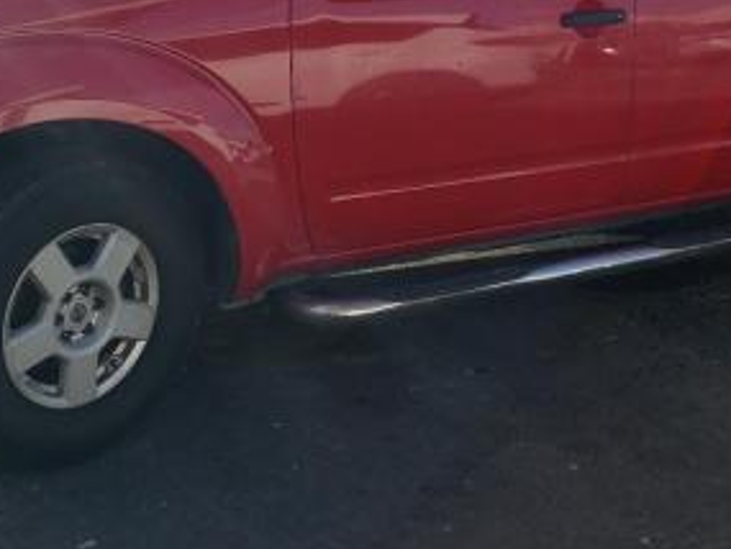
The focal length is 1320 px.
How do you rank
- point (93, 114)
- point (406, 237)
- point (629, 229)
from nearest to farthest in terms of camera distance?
point (93, 114) < point (406, 237) < point (629, 229)

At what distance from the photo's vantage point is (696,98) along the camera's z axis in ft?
14.6

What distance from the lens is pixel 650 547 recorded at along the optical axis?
335cm

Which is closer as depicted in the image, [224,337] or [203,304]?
[203,304]

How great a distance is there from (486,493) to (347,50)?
4.18 ft

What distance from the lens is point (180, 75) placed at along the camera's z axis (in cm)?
346

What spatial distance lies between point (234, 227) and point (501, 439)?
39.4 inches

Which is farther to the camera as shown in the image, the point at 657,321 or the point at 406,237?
the point at 657,321

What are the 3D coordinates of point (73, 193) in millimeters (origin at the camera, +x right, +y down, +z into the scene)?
(-743, -206, 3350)

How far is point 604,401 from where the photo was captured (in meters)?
4.18

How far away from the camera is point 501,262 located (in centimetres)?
460

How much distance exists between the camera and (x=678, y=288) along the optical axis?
17.2 feet

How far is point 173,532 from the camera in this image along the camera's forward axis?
334 cm

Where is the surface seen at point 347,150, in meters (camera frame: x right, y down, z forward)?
(-0.05, -0.36, 3.78)

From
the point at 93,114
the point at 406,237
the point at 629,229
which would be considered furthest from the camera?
the point at 629,229

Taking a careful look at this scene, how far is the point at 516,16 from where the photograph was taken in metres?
3.94

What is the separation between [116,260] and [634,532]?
1513mm

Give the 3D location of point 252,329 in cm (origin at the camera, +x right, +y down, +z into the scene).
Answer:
(-40, 19, 467)

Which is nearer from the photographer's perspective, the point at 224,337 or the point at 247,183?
the point at 247,183

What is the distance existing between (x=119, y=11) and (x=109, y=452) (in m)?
1.22

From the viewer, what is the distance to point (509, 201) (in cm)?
419

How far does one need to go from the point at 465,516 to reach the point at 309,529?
41cm

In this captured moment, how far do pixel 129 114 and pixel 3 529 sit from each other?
108 cm
